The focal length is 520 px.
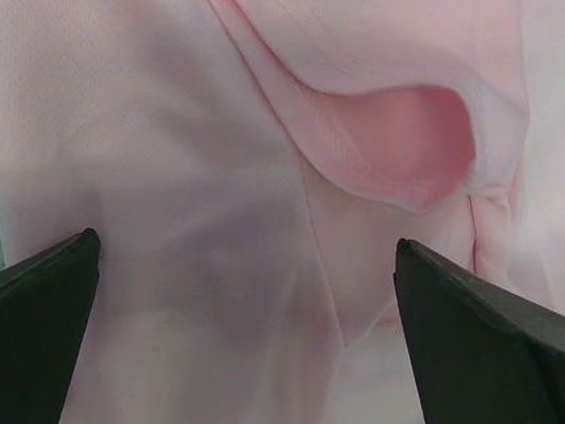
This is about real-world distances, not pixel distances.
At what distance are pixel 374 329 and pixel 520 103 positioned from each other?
3.96 inches

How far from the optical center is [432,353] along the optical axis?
4.67 inches

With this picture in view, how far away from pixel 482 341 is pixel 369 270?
0.097 metres

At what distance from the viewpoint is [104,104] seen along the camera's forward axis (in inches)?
5.77

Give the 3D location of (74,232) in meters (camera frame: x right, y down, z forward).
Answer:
(-0.062, 0.006, 0.151)

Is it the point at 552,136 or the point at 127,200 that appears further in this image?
the point at 552,136

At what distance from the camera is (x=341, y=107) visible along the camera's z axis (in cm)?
17.2

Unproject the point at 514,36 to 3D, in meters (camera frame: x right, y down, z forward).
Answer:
(0.087, -0.066, 0.192)

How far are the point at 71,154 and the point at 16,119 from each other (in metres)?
0.017

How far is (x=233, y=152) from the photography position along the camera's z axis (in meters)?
0.163

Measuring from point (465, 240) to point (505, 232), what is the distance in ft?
0.057

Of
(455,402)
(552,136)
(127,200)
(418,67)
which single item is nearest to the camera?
(455,402)

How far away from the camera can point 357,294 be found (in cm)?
18.8

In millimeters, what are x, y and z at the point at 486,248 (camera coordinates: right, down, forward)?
(80, 14, 205)

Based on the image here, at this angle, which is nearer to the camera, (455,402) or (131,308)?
(455,402)

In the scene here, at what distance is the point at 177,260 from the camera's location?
0.164 meters

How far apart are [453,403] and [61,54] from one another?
0.131 metres

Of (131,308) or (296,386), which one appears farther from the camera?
(296,386)

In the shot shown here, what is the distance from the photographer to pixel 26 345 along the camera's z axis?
4.15 inches

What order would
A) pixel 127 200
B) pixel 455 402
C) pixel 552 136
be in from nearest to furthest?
1. pixel 455 402
2. pixel 127 200
3. pixel 552 136

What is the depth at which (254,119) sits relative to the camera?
0.164 meters

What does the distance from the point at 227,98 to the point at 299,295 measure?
72 millimetres

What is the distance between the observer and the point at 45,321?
4.50 inches
